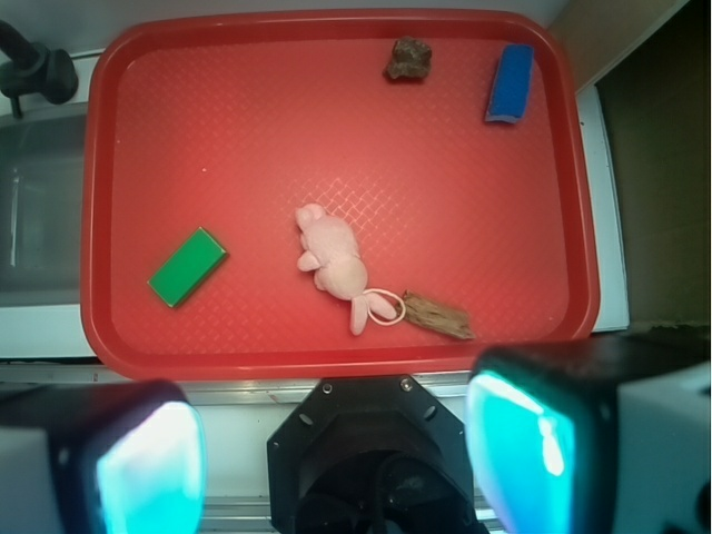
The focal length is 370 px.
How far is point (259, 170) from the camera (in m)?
0.30
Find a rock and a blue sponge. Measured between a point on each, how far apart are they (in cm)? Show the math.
Rock: pixel (408, 58), depth ≈ 29.9 cm
Blue sponge: pixel (511, 83), depth ≈ 29.6 cm
Offset across the image ≈ 8.8 cm
Depth offset = 29.9 − 29.6 = 0.3 cm
Distance = √(offset across the image² + depth offset²) = √(8.8² + 0.3²) = 8.8 cm
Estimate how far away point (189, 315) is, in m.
0.29
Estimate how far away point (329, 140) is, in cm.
30.5
